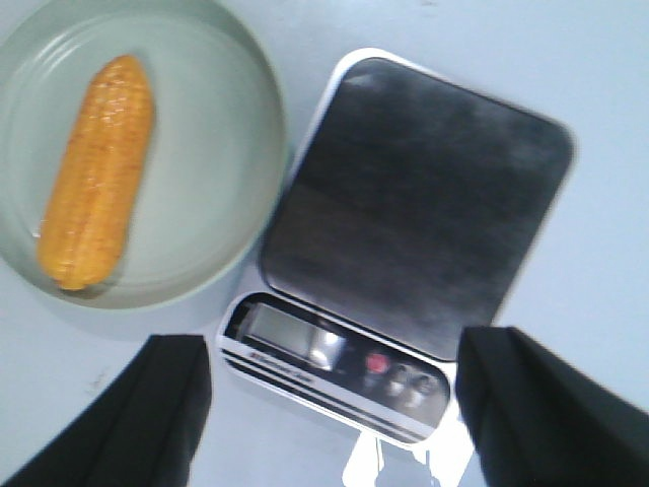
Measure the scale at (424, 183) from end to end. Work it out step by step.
Physical size ≈ 20.1 cm
Edge pixels: (320, 411), (464, 88)
Size in pixels = √((464 - 320)² + (411 - 88)²) = 354 px
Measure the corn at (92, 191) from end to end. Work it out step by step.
Physical size ≈ 13.8 cm
Edge pixels: (69, 289), (125, 55)
Size in pixels = √((125 - 69)² + (289 - 55)²) = 241 px
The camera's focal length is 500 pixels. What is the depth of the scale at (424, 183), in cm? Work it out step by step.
Distance = focal length × physical size / size in pixels = 500 × 20.1 / 354 = 28.4 cm
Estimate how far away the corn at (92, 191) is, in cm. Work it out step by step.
Distance = focal length × physical size / size in pixels = 500 × 13.8 / 241 = 28.6 cm
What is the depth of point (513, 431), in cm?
8.2
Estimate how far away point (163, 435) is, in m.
0.08
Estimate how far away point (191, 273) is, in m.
0.30
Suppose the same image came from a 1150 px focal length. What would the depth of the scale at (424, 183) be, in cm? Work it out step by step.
Distance = focal length × physical size / size in pixels = 1150 × 20.1 / 354 = 65.3 cm
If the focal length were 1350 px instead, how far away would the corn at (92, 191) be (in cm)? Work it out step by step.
Distance = focal length × physical size / size in pixels = 1350 × 13.8 / 241 = 77.3 cm
